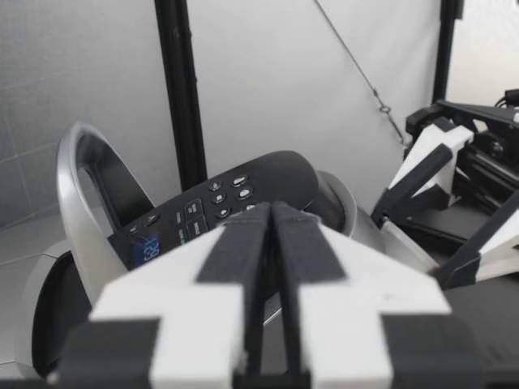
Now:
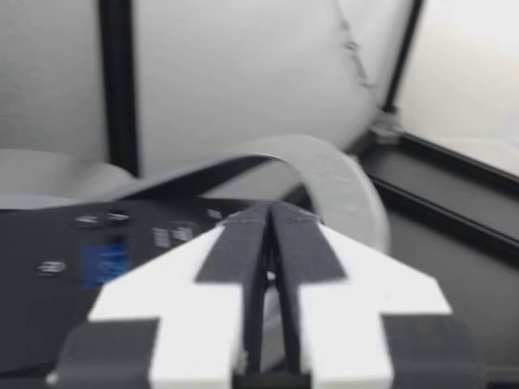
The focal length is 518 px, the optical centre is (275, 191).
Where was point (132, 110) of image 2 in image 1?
[202, 176]
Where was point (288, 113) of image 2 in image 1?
[333, 172]
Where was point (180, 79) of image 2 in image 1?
[238, 149]
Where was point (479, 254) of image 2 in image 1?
out of view
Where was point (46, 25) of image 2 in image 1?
[136, 117]
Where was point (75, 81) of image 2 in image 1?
[157, 157]
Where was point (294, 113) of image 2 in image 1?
[339, 171]
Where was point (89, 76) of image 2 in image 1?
[168, 153]
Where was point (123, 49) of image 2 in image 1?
[193, 129]
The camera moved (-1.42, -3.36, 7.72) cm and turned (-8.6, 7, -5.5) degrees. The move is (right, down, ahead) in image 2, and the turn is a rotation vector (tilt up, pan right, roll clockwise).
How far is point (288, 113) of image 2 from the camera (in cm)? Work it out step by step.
Same point in image 1: (333, 172)
Lens distortion: small
Corrected for the turn = (333, 172) rotated by (8.6, -7, 5.5) degrees = (275, 96)
Shift in y = 96 − 113 = -17 px
Pixels from centre = 96 − 191 = -95 px
Depth = (focal length × move down − pixels from centre × move ahead) ÷ shift = (518 × (-3.36) − (-95) × 7.72) ÷ (-17) = (-1740.48 − (-733.4)) ÷ (-17) = -1007.08 ÷ (-17) = 59.2 cm
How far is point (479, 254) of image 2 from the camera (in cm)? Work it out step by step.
Same point in image 1: out of view, so can't triangulate
Depth by eye ≈ 66.4 cm
